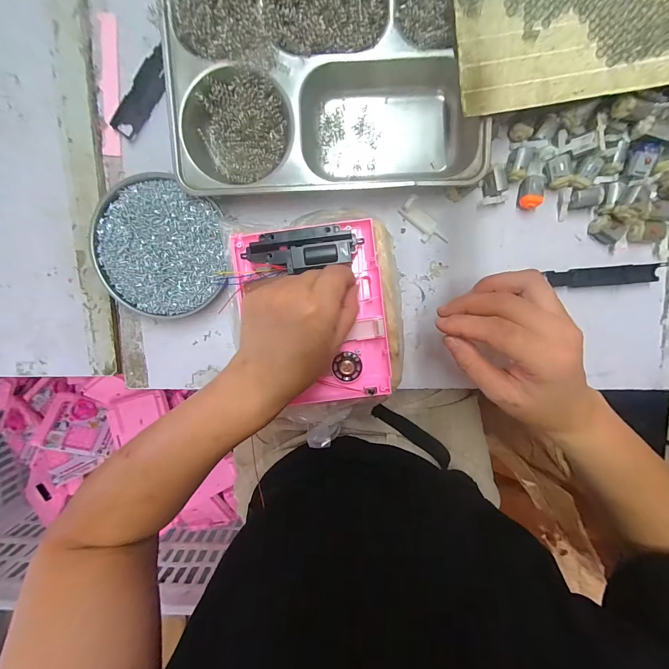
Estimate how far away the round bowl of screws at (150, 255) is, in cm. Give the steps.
Endpoints: (160, 173), (160, 318)
True size ≈ 14.4 cm
Size in pixels = 318 - 173 = 145 px
Focal length ≈ 330 px
Depth = focal length * true size / size in pixels = 330 * 14.4 / 145 = 32.8 cm
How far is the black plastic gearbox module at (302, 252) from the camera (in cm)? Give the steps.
Endpoints: (240, 257), (363, 242)
True size ≈ 10.9 cm
Size in pixels = sqrt((363 - 240)^2 + (257 - 242)^2) = 124 px
Depth = focal length * true size / size in pixels = 330 * 10.9 / 124 = 29.0 cm
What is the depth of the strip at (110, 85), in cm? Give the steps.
Endpoints: (107, 12), (111, 156)
True size ≈ 14.0 cm
Size in pixels = sqrt((111 - 107)^2 + (156 - 12)^2) = 144 px
Depth = focal length * true size / size in pixels = 330 * 14.0 / 144 = 32.1 cm
